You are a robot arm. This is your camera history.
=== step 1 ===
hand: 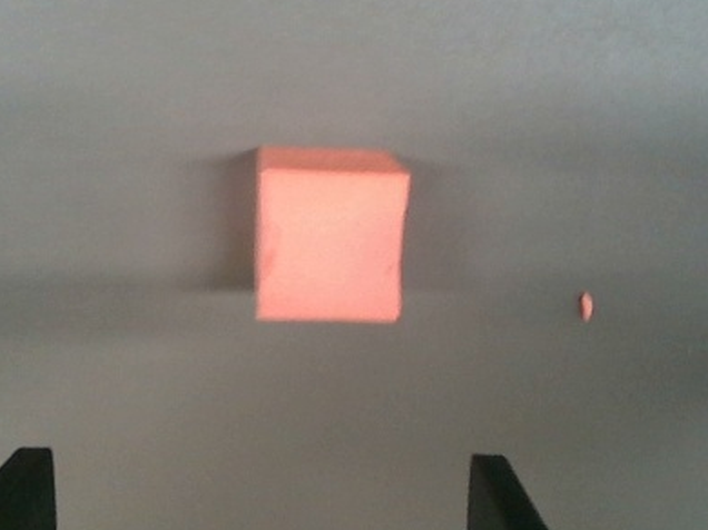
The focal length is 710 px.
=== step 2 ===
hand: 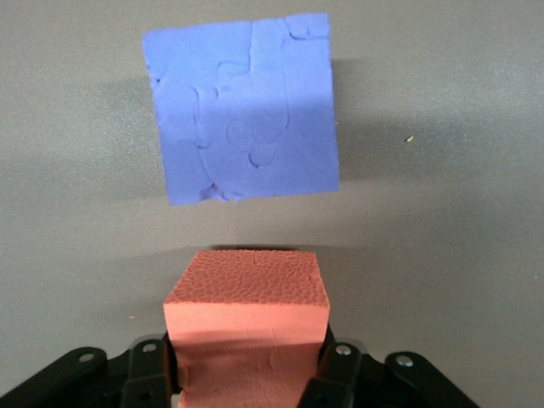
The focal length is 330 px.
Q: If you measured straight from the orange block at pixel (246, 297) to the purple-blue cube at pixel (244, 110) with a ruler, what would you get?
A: 6.6 cm
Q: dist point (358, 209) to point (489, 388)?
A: 13.9 cm
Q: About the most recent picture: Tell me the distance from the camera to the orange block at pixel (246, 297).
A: 12.0 cm
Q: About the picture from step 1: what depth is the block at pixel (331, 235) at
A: 27.3 cm
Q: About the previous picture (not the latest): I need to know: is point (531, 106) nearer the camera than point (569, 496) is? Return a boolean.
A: true
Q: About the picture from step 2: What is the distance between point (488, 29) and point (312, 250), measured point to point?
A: 13.9 cm
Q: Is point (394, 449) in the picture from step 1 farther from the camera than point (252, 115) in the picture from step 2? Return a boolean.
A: true
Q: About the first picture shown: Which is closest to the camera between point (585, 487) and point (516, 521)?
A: point (516, 521)
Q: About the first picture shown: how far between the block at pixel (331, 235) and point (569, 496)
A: 22.4 cm
